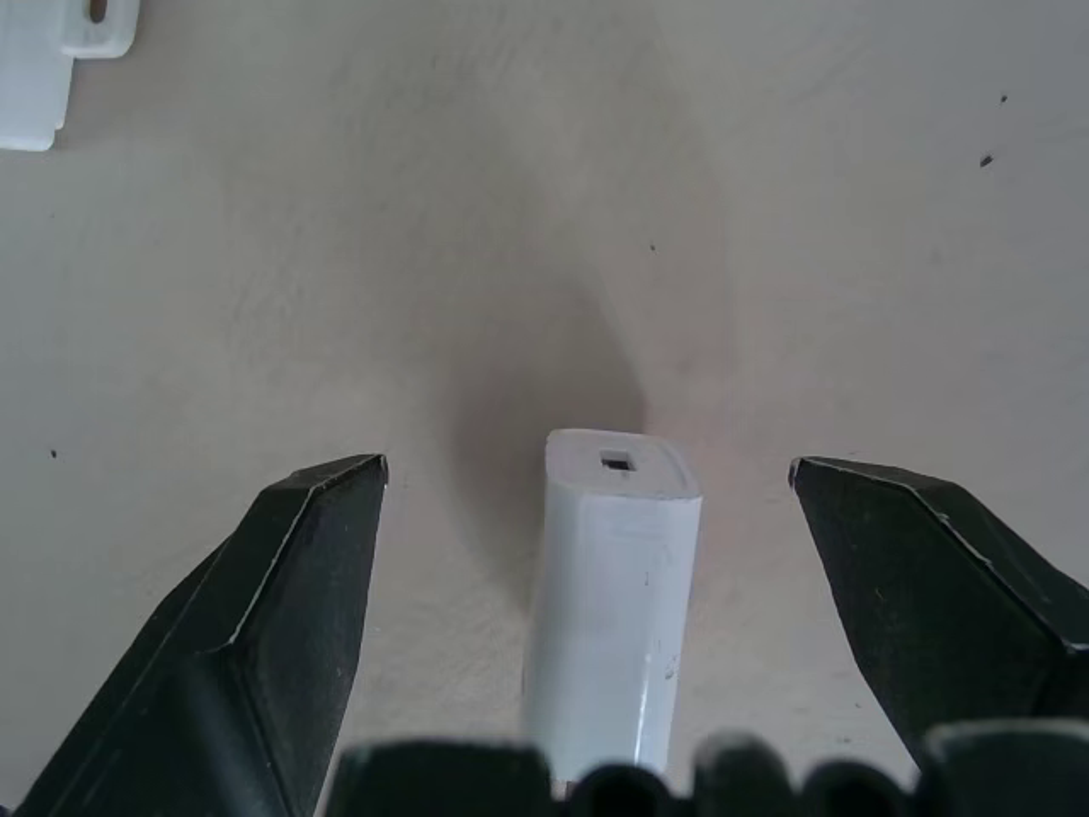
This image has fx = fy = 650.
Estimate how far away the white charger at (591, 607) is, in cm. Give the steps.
Physical size: about 2.3 cm
Endpoints: (533, 602), (685, 617)
Size in pixels = sqrt((685 - 533)^2 + (617 - 602)^2) = 153 px
Depth = focal length * physical size / size in pixels = 650 * 2.3 / 153 = 9.8 cm
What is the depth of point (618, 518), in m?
0.09
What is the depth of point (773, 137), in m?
0.11
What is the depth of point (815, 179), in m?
0.11
